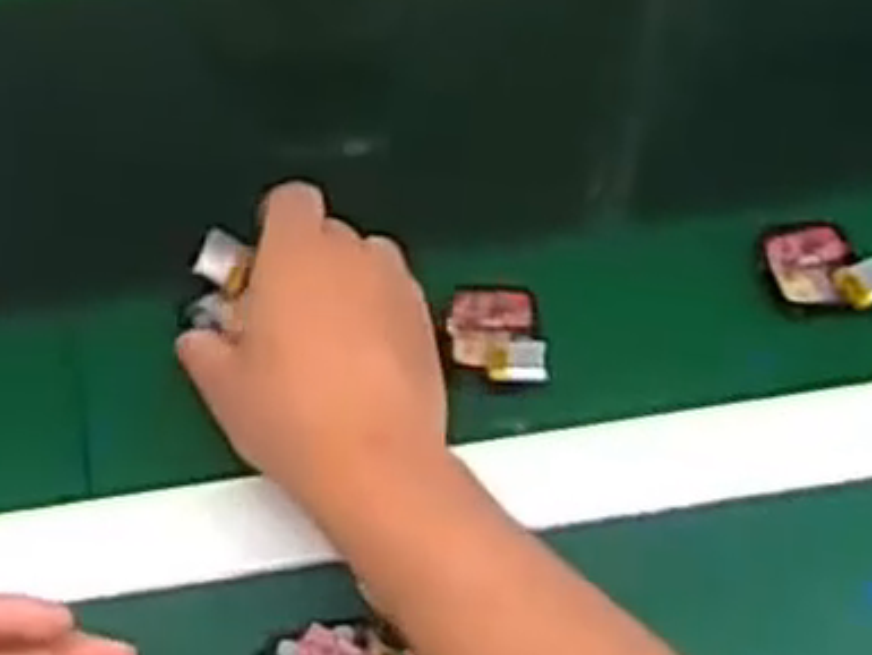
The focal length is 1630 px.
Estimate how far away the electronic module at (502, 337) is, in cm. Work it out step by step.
Endpoints: (445, 337), (543, 337)
Real size ~ 3.9 cm
Size in pixels = 543 - 445 = 98 px
Distance = focal length * real size / size in pixels = 1630 * 3.9 / 98 = 64.9 cm
